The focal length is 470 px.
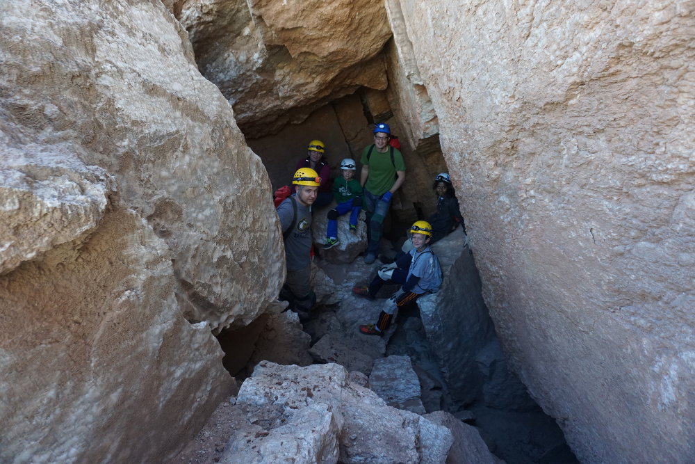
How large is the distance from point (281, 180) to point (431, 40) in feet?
10.4

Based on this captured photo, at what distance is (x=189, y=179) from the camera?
7.98 feet

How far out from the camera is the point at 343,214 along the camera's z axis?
574 centimetres

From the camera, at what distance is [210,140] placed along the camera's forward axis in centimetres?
261

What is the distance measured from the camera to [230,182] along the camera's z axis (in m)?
2.71

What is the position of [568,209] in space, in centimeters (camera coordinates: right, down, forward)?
(112, -11, 236)

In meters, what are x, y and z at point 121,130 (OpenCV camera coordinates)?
(-1.03, -0.46, 2.12)

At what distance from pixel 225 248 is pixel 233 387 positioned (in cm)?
75

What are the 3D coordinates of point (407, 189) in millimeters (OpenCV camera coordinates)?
(822, -579, 6363)

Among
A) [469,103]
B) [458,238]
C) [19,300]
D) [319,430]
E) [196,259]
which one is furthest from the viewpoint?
[458,238]

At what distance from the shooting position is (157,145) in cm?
227

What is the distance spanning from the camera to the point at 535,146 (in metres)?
2.52

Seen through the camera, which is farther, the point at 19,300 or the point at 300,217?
the point at 300,217

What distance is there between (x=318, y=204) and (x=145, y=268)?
3918mm

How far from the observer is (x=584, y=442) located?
9.25 feet

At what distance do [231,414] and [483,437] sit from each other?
2.90m

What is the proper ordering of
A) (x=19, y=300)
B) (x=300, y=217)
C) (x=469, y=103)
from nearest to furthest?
(x=19, y=300) < (x=469, y=103) < (x=300, y=217)

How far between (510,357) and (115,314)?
2.98 metres

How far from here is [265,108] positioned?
516 cm

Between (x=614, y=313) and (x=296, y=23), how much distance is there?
346 centimetres

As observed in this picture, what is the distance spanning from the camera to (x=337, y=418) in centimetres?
205

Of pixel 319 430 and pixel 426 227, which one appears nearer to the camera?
pixel 319 430
